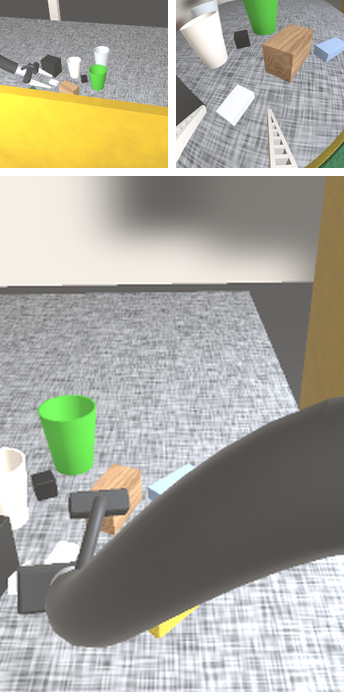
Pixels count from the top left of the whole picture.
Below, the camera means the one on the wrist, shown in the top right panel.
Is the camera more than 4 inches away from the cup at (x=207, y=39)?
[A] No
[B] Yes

B

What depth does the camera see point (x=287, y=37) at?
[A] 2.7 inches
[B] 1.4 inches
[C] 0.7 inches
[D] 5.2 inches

D

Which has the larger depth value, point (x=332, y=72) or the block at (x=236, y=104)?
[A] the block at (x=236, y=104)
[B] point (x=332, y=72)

B

